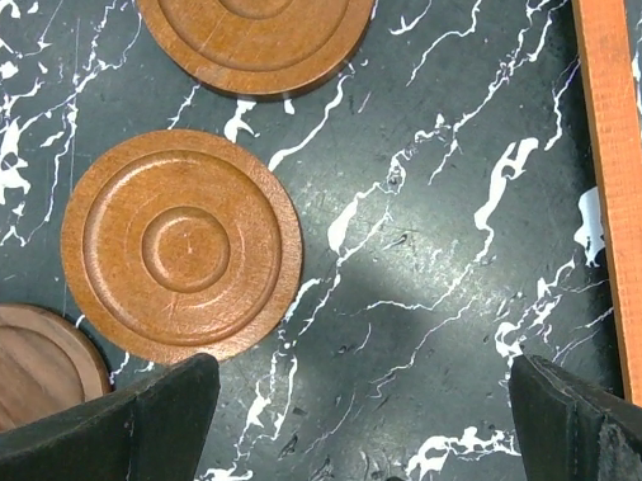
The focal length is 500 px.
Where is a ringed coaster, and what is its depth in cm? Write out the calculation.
Location: (182, 239)
Edges: (61, 247), (301, 247)
Span in the image = 301 - 61 = 240 px
True span ≈ 10.9 cm
Depth = focal length * true span / span in the image = 500 * 10.9 / 240 = 22.7 cm
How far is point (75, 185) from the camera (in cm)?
23.5
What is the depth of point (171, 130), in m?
0.224
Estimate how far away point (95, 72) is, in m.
0.232
